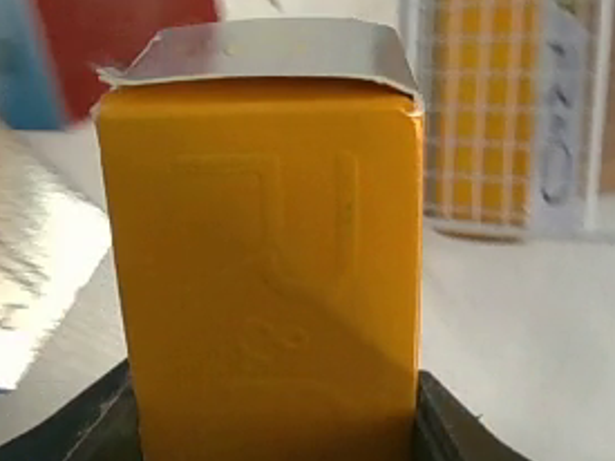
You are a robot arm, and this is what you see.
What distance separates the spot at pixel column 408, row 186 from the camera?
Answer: 108 mm.
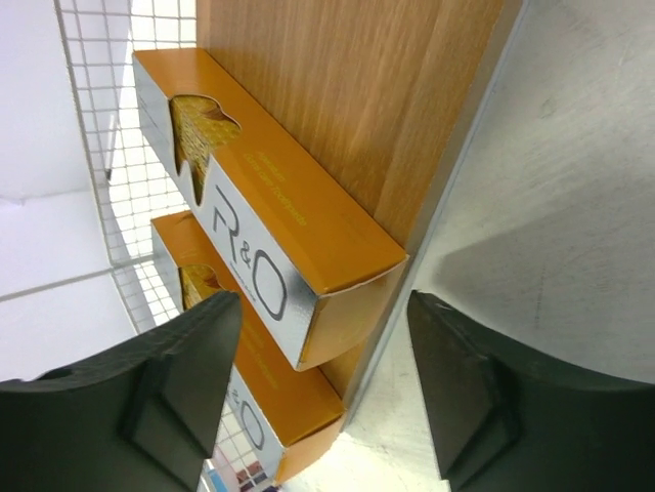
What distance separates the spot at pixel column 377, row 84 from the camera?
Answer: 137 mm.
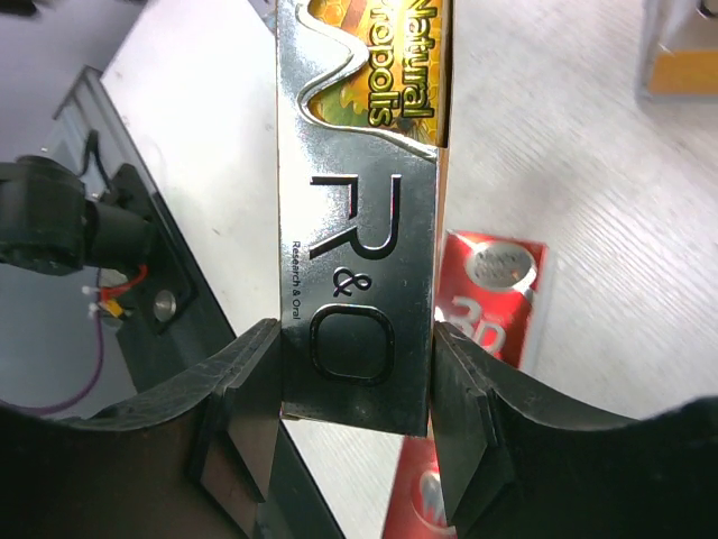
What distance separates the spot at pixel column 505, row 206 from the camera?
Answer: 278 mm.
